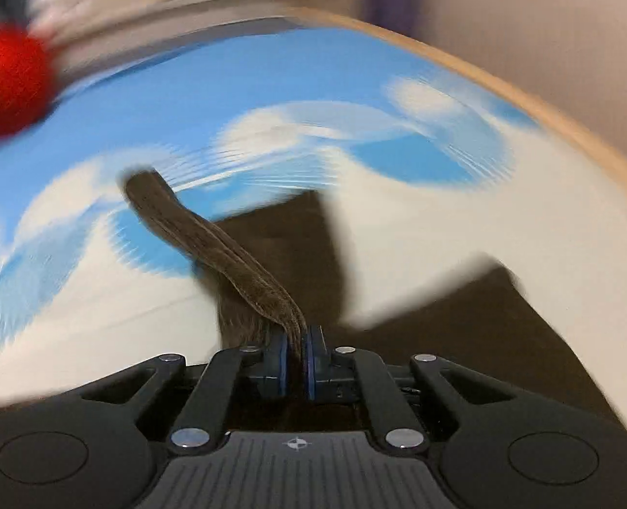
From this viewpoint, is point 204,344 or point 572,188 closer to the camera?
point 204,344

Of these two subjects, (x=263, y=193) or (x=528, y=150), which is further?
(x=528, y=150)

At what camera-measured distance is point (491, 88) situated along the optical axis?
544 millimetres

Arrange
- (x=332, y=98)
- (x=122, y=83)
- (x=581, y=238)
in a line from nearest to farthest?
(x=581, y=238), (x=332, y=98), (x=122, y=83)

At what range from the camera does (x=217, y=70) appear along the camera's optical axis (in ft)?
2.37

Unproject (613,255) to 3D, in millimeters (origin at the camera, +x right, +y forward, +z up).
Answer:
(350, 318, -4)

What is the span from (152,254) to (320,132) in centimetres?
29.0

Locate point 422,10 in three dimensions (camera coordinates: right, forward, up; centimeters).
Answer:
(38.0, 100.3, 82.8)

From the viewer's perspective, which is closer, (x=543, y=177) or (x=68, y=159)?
(x=543, y=177)

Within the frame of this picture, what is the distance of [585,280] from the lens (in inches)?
11.77

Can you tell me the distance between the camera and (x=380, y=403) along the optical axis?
7.0 centimetres

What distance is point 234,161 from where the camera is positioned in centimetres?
44.9

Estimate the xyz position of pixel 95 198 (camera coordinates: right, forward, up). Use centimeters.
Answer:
(-28.3, 40.8, 7.1)

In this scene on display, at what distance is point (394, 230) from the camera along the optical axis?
0.35 metres

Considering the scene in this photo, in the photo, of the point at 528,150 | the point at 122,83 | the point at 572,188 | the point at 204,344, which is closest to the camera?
the point at 204,344

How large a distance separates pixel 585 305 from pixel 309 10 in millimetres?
1218

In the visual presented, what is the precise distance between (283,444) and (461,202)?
14.88 inches

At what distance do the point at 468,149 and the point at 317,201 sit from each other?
23.8 cm

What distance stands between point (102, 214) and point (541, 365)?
0.48 meters

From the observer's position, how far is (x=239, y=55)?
793 mm

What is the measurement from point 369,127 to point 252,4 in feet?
3.12

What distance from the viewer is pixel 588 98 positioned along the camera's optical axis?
2.097 feet

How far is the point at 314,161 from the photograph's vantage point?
1.449ft
